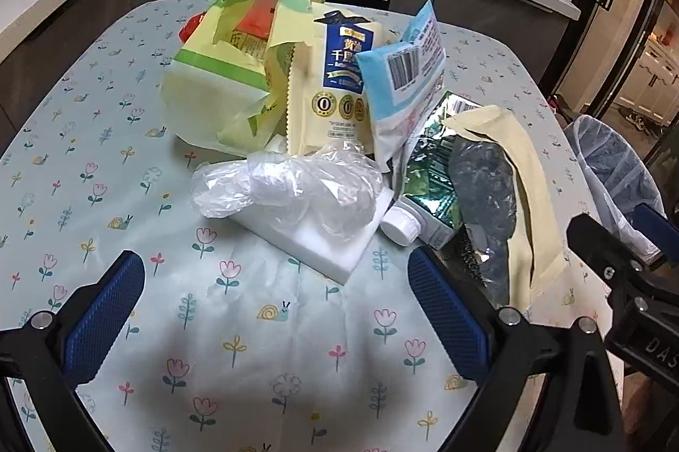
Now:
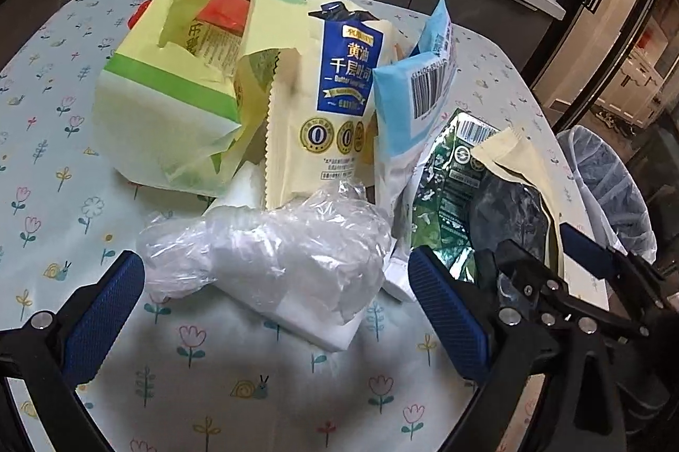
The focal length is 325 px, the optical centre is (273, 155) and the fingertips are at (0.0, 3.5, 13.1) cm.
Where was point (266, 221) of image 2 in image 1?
[289, 159]
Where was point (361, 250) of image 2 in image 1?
[356, 180]
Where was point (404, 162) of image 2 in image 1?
[391, 124]
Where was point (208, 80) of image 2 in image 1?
[247, 64]
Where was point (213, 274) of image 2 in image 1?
[251, 195]
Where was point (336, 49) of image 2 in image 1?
[336, 44]
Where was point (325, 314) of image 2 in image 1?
[334, 239]
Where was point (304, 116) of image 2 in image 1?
[314, 91]
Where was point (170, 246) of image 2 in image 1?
[220, 176]
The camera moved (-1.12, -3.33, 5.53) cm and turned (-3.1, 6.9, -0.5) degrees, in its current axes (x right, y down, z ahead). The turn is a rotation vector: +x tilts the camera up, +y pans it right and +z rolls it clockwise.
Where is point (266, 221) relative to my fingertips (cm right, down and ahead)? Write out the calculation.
In image 1: (289, 159)
Lens distortion: small
Without the rotation = (289, 159) rotated by (3.1, -6.9, 0.5) degrees = (250, 141)
Shift in y = 141 - 221 = -80 px
Pixels from centre = 141 - 155 = -14 px
Depth = (focal length · move down - pixels from centre · move ahead) / shift = (325 · (-3.33) - (-14) · 5.53) / (-80) = (-1082.25 - (-77.42)) / (-80) = -1004.83 / (-80) = 12.6 cm
Right of the camera = (x - centre x) · depth / focal length = (266 - 273) · 12.6 / 325 = -0.3 cm
Down from the camera = (y - centre y) · depth / focal length = (221 - 155) · 12.6 / 325 = 2.6 cm
Offset = (right, down, depth) - fingertips = (-0.3, 2.6, 12.6) - (0.0, 3.5, 13.1) = (-0.3, -0.9, -0.5) cm
Between the fingers? maybe
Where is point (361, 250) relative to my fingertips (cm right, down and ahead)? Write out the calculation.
In image 1: (356, 180)
Lens distortion: small
Without the rotation = (356, 180) rotated by (3.1, -6.9, 0.5) degrees = (315, 163)
Shift in y = 163 - 250 = -87 px
Pixels from centre = 163 - 155 = 8 px
Depth = (focal length · move down - pixels from centre · move ahead) / shift = (325 · (-3.33) - 8 · 5.53) / (-87) = (-1082.25 - 44.24) / (-87) = -1126.49 / (-87) = 12.9 cm
Right of the camera ≈ 3.7 cm
Down from the camera ≈ 4.0 cm
Offset = (right, down, depth) - fingertips = (3.7, 4.0, 12.9) - (0.0, 3.5, 13.1) = (3.7, 0.5, -0.2) cm
Between the fingers? maybe
